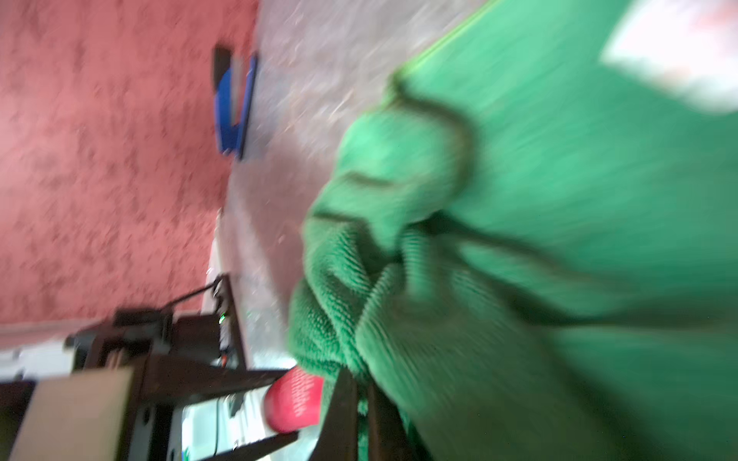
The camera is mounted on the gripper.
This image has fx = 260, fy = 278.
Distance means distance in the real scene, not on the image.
Query: Tell me how far it is between the spot at (190, 35) and the spot at (609, 148). No need to be exact. Tell me briefly.
Result: ~609 mm
Query: Tell me how far it is between the spot at (208, 203) and the spot at (590, 18). No need to be exact. Tell me briefly.
Result: ~665 mm
Query: Tell me how far it is between the spot at (228, 239) and the spot at (167, 150). No need to be exact. Tell me briefly.
Result: ~210 mm
Query: Would you say the spot at (590, 18) or the spot at (228, 239) is farther from the camera? Answer in a sentence.
Result: I think the spot at (228, 239).
Query: When you look at this photo, can you tell me which of the two, the spot at (208, 203) or the spot at (190, 35), is positioned farther away from the camera that took it? Answer in a sentence.
Result: The spot at (208, 203) is further away.
Query: what is distance of the spot at (211, 134) to the camera
No need to be exact. Tell me briefly.
Result: 532 mm or so.
